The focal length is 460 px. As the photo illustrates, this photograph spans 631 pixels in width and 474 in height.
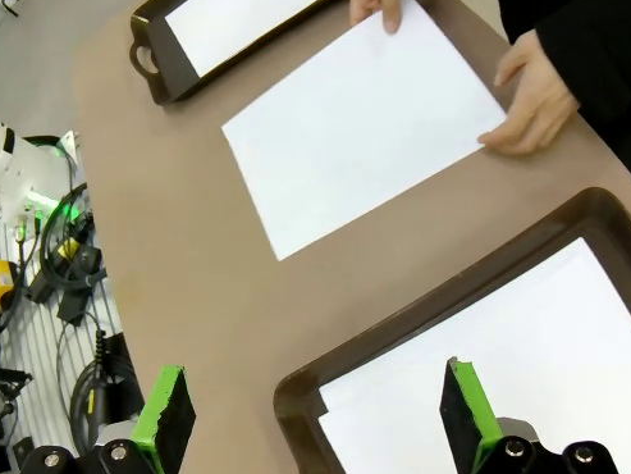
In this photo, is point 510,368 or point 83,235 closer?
point 510,368

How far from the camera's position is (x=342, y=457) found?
0.411m

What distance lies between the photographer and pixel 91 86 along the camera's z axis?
75.1 cm

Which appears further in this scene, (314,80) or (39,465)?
(314,80)

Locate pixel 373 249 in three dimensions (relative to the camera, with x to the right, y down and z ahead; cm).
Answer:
(5.9, 1.3, 47.5)

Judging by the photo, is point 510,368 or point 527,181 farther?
point 527,181

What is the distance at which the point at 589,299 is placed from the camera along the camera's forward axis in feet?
1.242

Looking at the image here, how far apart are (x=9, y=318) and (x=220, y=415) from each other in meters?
0.640

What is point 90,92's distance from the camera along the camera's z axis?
0.745 m

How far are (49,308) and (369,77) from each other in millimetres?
725

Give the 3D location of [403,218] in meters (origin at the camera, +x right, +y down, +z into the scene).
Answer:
(0.092, -0.019, 0.474)

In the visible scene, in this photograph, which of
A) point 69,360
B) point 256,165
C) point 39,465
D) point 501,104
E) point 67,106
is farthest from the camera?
point 67,106

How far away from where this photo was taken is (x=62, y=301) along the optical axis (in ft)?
2.506

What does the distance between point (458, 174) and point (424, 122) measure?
3.04 inches

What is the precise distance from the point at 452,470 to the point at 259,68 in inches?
21.50

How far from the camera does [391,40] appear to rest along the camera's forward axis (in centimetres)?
55.3

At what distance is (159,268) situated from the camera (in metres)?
0.561

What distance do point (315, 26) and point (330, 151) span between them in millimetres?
211

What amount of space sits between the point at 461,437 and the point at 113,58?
856mm

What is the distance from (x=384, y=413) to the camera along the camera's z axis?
1.355 ft

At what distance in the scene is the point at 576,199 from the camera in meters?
0.388

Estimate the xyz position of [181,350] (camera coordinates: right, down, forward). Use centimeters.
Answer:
(-15.7, 13.2, 51.4)

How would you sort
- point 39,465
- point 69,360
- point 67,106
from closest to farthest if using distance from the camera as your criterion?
point 39,465, point 69,360, point 67,106
